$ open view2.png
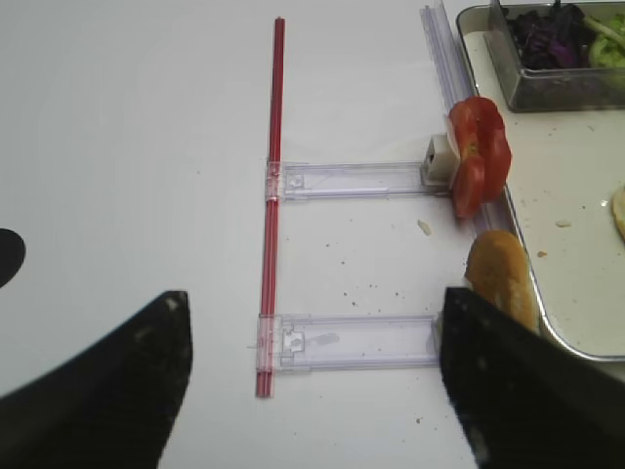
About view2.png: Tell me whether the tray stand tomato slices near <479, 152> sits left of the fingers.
no
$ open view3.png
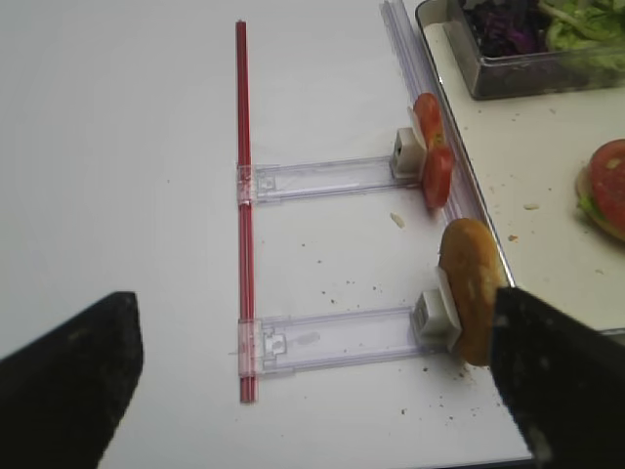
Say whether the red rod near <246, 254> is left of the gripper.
yes
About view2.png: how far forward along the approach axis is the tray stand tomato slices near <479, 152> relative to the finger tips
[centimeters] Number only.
24.0
